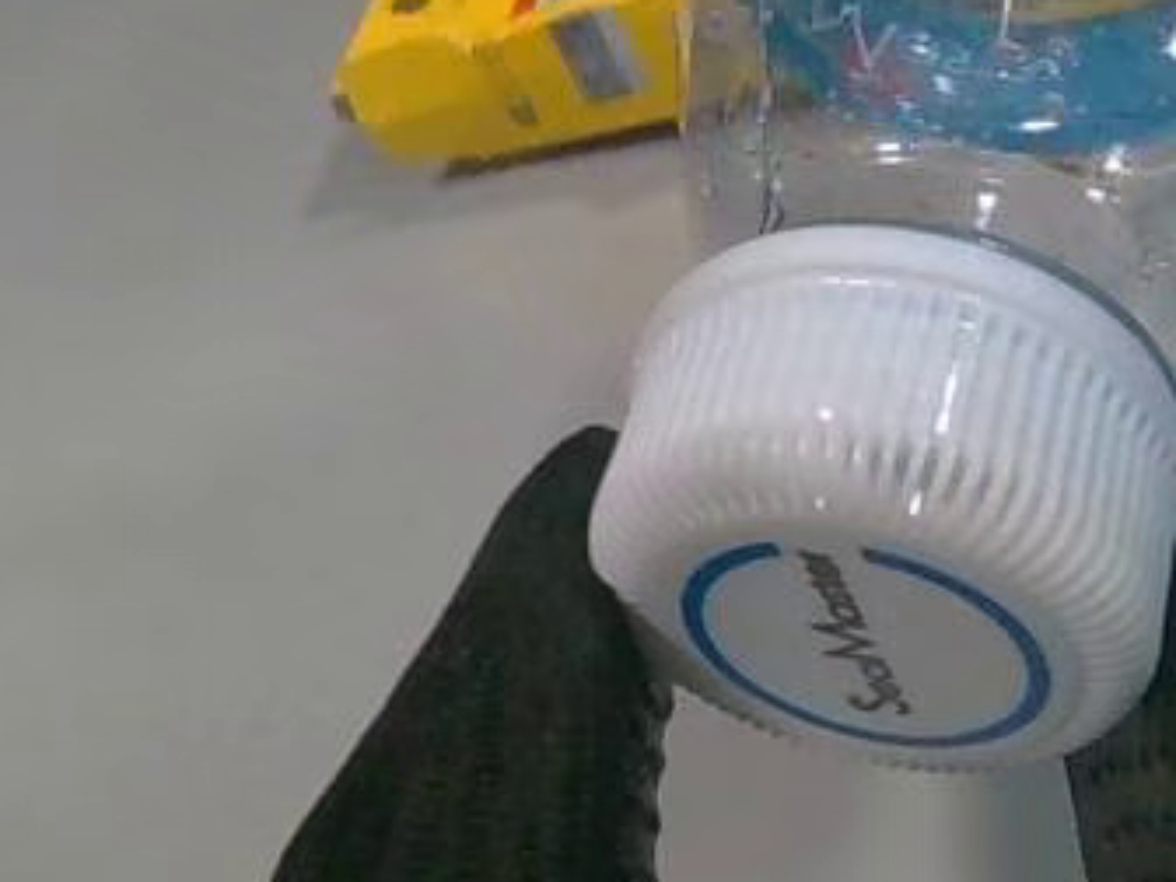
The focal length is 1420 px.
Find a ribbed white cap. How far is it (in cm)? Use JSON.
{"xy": [894, 491], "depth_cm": 6.5}
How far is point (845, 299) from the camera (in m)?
0.068
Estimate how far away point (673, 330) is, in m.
0.074
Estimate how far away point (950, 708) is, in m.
0.076
